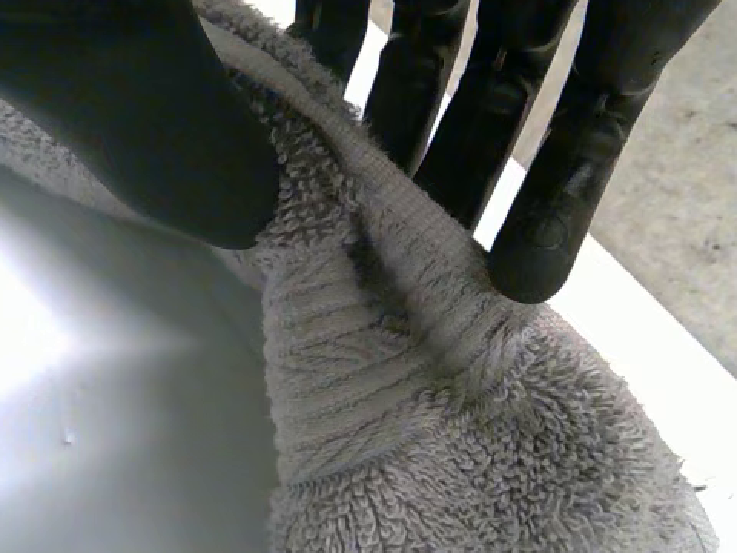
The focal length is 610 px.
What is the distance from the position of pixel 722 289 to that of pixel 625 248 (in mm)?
100

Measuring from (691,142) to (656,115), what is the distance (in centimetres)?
4.4

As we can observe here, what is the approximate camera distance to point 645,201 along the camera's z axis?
650mm

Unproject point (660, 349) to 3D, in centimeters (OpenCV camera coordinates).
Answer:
(26.3, 6.6, 55.4)

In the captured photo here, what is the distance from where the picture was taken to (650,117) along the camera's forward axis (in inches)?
25.10

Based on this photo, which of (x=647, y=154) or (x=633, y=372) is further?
(x=647, y=154)

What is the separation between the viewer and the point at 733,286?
2.009 ft

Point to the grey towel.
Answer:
[472,506]

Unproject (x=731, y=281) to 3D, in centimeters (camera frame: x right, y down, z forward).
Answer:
(36.0, 0.5, 61.3)

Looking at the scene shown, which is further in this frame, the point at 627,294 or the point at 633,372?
the point at 627,294

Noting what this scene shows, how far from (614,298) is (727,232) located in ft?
0.453

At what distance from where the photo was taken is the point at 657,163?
25.16 inches

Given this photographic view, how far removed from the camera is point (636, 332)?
0.551 metres

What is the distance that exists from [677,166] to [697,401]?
0.816 ft

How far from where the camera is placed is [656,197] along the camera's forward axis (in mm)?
644

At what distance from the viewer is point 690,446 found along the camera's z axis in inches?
17.15

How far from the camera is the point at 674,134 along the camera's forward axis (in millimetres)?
627
